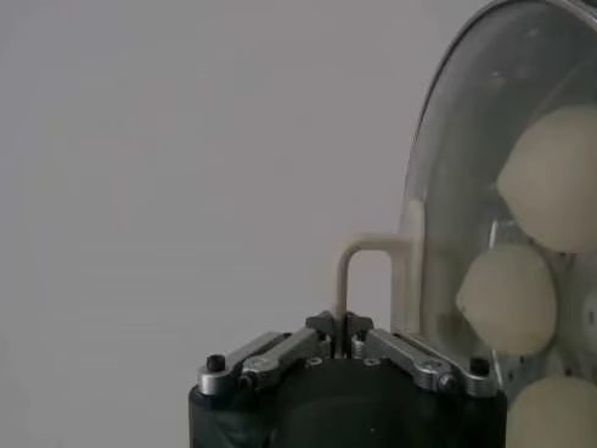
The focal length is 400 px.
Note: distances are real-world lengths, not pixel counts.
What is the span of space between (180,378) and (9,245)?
0.924 ft

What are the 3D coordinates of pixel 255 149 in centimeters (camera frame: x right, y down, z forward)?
(-5.3, -9.4, 51.2)

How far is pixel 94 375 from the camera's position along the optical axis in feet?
1.693

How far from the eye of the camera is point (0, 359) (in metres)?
0.520

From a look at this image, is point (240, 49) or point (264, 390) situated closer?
point (264, 390)

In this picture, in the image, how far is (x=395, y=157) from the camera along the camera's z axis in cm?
51.5

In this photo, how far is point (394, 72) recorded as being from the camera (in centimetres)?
52.1

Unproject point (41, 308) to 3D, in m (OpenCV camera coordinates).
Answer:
(-0.330, 0.109, 0.523)

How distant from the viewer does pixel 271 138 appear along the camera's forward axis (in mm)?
513

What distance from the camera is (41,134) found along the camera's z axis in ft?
1.750

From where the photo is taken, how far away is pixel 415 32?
52.5 cm

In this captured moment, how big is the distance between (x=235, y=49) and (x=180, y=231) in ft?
0.796

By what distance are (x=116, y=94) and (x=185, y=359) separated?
351 mm

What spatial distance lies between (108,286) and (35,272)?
9.8 cm

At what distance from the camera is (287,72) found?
51.8 cm

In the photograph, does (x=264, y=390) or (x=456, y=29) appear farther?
(x=456, y=29)
